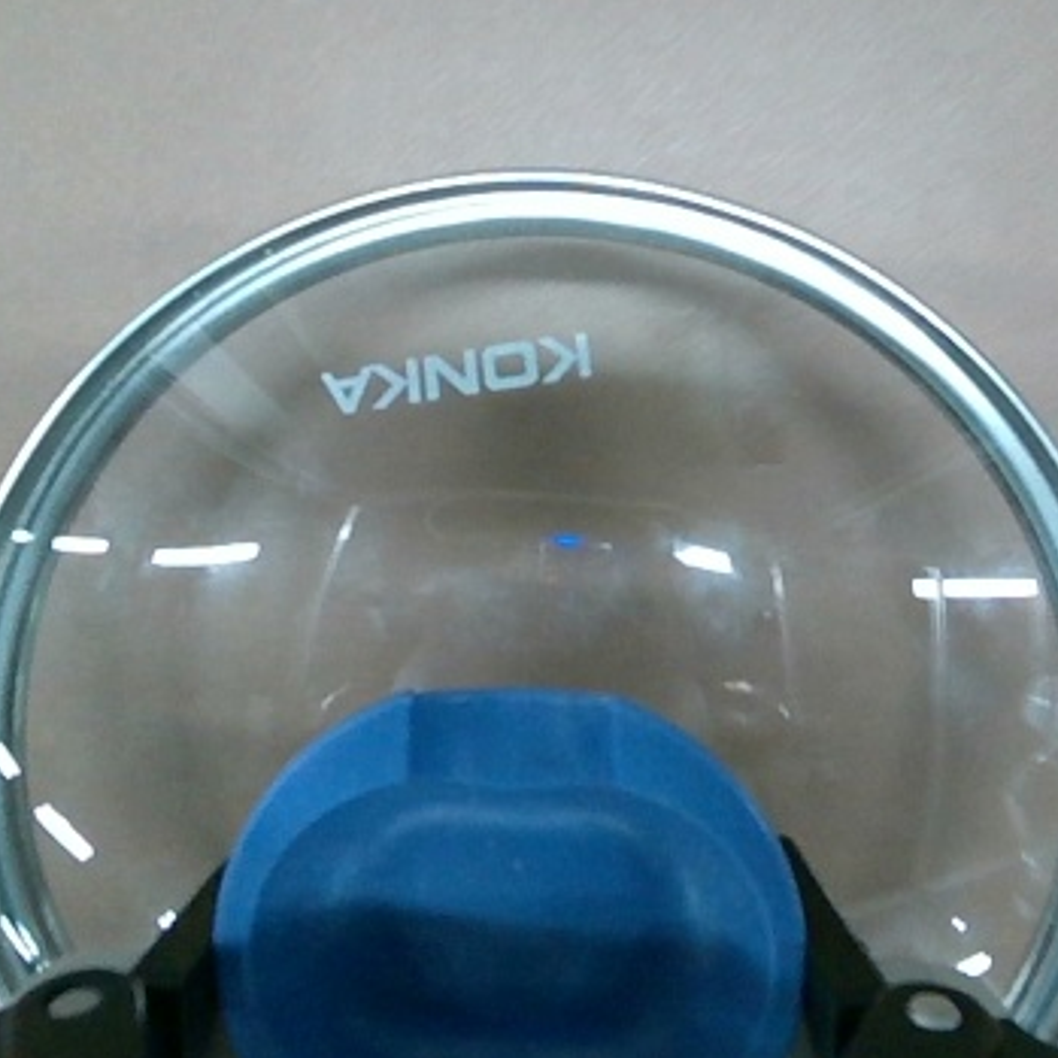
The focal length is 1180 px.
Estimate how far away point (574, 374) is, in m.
0.205
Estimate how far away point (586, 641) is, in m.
0.212
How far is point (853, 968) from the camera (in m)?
0.117
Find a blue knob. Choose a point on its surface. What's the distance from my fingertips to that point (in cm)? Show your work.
Where the fingertips would meet: pixel (523, 878), depth ≈ 16.4 cm
Blue knob: pixel (504, 920), depth ≈ 12.3 cm
Forward = object depth - fingertip depth = 12.3 - 16.4 = -4.1 cm
Right of the fingertips ≈ 0.1 cm
Down from the fingertips ≈ -1.1 cm
Total distance = sqrt(forward^2 + right^2 + down^2) = sqrt((-4.1)^2 + 0.1^2 + (-1.1)^2) = 4.2 cm
